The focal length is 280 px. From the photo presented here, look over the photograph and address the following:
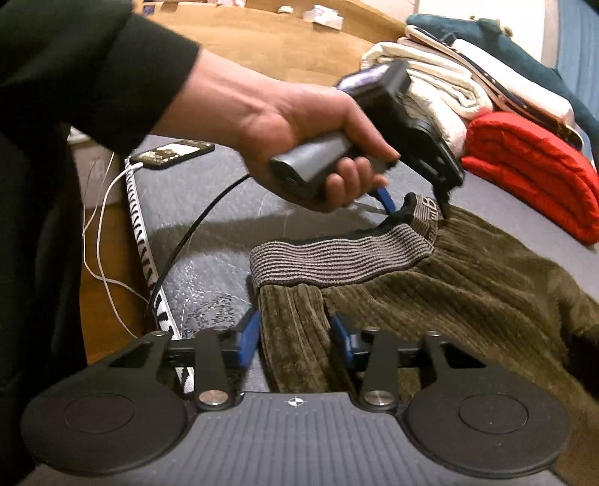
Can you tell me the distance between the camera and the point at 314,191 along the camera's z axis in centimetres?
23.1

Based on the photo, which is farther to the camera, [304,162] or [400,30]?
[400,30]

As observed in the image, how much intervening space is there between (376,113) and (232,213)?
19.3cm

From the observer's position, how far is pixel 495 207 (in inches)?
24.29

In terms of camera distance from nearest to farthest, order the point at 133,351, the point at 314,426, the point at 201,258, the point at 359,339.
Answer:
the point at 314,426 < the point at 133,351 < the point at 359,339 < the point at 201,258

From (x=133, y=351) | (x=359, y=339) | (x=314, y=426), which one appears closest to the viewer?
(x=314, y=426)

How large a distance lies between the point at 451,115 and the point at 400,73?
2.802 ft

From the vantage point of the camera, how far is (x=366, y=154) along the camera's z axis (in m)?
0.25

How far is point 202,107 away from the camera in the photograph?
0.584 ft

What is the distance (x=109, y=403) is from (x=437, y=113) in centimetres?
115.8

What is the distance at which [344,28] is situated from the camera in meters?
0.99

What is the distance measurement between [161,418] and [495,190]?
1.01m

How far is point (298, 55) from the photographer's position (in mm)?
1006

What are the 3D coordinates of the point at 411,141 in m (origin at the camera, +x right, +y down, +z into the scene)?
(0.114, -0.117, 0.259)

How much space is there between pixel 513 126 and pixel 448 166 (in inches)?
29.50

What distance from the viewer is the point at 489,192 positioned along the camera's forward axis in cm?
72.0

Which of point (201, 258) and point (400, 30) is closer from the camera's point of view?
point (201, 258)

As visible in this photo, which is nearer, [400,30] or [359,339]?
[359,339]

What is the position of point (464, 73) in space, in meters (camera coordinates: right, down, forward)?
(0.647, -0.717, 0.804)

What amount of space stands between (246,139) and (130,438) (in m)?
0.22

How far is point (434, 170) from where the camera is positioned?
276 millimetres

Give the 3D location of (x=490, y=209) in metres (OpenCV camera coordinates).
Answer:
(0.483, -0.113, 0.592)

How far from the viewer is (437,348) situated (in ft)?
0.26
